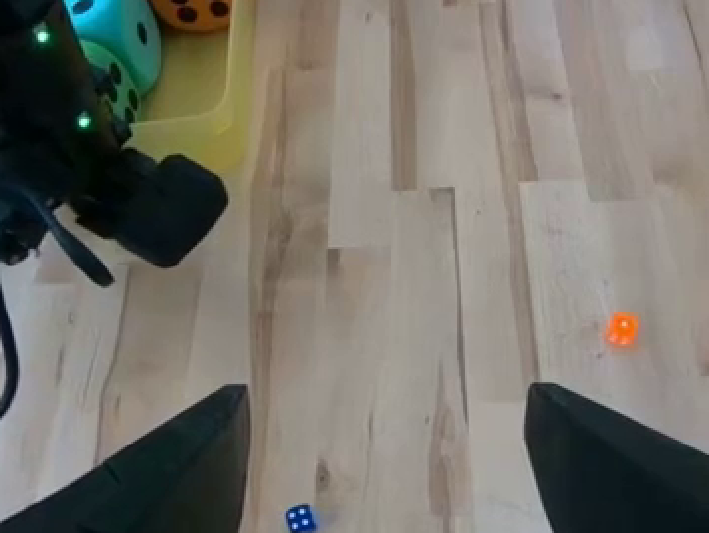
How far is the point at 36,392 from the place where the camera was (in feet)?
1.368

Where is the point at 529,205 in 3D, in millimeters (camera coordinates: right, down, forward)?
(116, -40, 435)

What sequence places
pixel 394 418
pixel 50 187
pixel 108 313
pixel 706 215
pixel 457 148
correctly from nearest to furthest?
pixel 50 187
pixel 394 418
pixel 706 215
pixel 108 313
pixel 457 148

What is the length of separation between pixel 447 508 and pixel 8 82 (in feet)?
1.011

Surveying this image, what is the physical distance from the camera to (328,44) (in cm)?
54.1

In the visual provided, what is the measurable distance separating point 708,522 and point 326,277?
371 mm

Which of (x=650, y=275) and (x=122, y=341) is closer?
(x=650, y=275)

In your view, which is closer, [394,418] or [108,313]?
[394,418]

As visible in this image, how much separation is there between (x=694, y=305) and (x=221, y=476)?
371mm

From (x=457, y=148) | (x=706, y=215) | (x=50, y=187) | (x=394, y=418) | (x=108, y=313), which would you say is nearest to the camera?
(x=50, y=187)

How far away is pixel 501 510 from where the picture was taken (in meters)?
0.342

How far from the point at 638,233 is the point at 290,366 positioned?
9.27 inches

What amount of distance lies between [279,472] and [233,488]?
0.292 meters

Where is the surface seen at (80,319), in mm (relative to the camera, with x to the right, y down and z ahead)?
(-192, 37, 441)

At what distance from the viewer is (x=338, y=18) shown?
0.555m

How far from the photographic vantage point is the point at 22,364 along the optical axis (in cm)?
42.9

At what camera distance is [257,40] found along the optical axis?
1.822 ft

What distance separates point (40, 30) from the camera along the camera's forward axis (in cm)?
29.3

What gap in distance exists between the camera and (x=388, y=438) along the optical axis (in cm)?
37.0

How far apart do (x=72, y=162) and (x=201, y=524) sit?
319 mm

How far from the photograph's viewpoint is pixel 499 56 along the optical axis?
507mm

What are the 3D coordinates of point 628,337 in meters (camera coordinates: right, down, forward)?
(0.157, 0.041, 0.373)

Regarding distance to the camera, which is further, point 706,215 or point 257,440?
point 706,215
